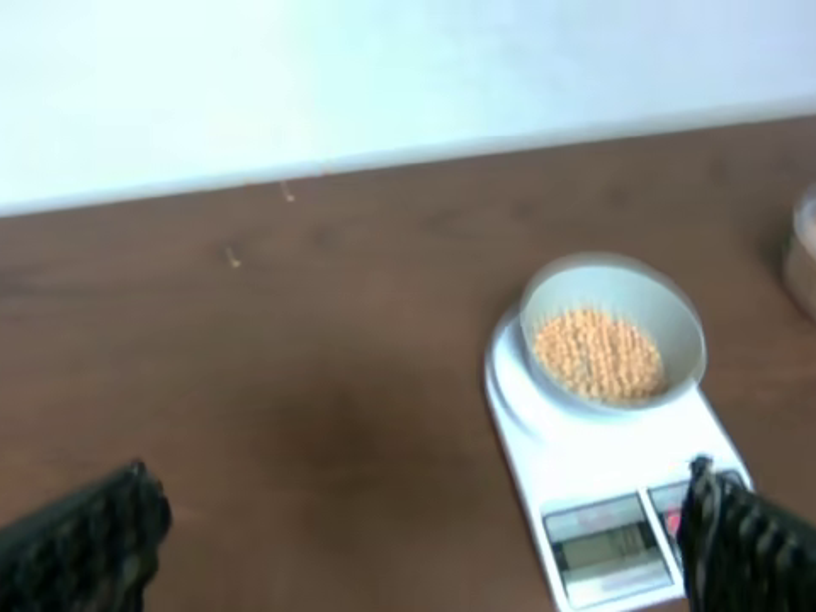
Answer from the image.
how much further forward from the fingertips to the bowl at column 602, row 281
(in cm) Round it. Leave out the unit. 30
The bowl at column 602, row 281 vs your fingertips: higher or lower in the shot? higher
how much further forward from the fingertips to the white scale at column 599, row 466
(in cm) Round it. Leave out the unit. 21
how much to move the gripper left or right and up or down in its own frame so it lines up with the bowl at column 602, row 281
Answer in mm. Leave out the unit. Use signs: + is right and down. +128, +88
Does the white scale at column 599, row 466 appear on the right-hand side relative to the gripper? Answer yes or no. yes
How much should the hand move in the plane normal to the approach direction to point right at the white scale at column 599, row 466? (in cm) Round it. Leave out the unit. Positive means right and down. +11, +18
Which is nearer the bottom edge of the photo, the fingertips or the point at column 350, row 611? the point at column 350, row 611
